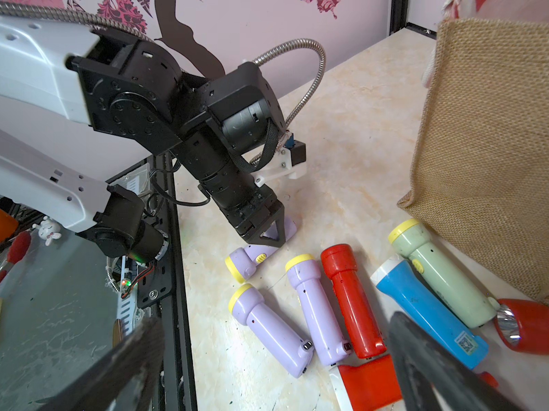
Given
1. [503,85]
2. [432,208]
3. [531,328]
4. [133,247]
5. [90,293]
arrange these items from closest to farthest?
[503,85]
[531,328]
[432,208]
[133,247]
[90,293]

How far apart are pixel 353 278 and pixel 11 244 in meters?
0.89

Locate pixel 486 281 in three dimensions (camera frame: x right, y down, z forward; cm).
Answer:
(25.5, 8.5, 27.9)

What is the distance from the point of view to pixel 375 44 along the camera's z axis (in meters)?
0.60

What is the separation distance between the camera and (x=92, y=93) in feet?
0.60

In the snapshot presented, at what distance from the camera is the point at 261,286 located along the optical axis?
0.37 metres

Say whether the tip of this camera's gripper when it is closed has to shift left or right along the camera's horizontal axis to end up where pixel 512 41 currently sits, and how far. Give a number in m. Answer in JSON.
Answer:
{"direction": "right", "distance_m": 0.159}

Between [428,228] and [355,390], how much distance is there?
0.719 ft

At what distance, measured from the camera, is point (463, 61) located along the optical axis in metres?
0.18

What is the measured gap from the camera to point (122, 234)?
35.8 centimetres

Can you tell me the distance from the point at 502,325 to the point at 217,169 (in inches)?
13.21

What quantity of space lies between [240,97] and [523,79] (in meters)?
0.21

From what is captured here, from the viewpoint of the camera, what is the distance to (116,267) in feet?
1.56

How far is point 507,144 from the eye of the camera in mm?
187

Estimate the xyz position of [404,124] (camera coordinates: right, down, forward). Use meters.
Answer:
(0.246, -0.145, 0.432)

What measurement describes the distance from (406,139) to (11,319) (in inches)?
34.23

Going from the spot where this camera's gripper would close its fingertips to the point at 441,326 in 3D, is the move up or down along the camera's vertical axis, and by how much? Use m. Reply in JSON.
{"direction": "down", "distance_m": 0.071}

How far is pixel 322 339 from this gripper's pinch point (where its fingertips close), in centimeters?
20.9

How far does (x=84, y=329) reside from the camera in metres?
0.42

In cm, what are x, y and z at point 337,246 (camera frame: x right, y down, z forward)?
(8.5, 5.1, 31.3)

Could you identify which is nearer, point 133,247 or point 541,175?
point 541,175

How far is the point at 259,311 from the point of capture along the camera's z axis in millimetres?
312

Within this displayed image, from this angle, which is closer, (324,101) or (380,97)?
(380,97)

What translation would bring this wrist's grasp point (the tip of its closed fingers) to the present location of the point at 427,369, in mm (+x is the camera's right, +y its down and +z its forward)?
(49, 2, -20)

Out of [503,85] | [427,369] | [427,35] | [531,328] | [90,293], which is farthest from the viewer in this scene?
[427,35]

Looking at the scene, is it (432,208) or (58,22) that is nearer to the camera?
(58,22)

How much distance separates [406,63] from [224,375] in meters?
0.67
